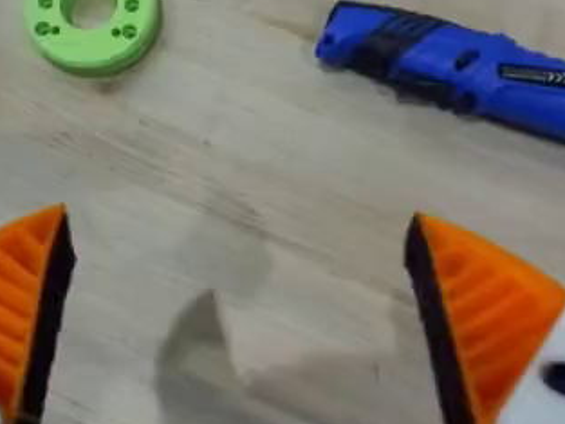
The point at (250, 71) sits 44.2cm from the camera.
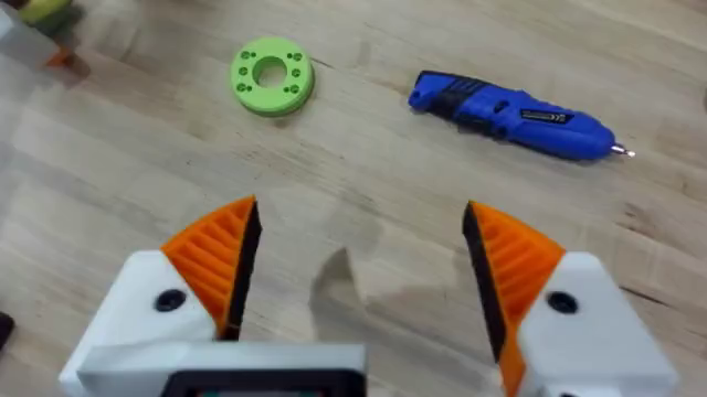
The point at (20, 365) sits 39.7cm from the camera.
